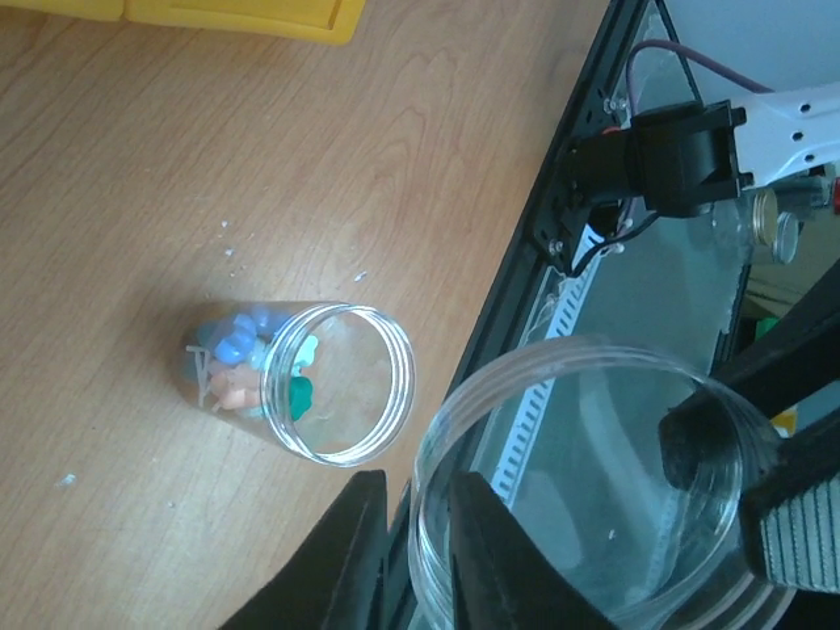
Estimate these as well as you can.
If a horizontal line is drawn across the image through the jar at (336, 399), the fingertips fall below it.
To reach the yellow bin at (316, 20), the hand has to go left.
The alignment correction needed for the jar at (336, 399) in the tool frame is 5.3 cm to the left and 11.5 cm down.
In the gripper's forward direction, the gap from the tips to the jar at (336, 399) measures 20.6 cm.
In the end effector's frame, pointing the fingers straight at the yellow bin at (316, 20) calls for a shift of 5.5 cm to the left and 10.2 cm up.
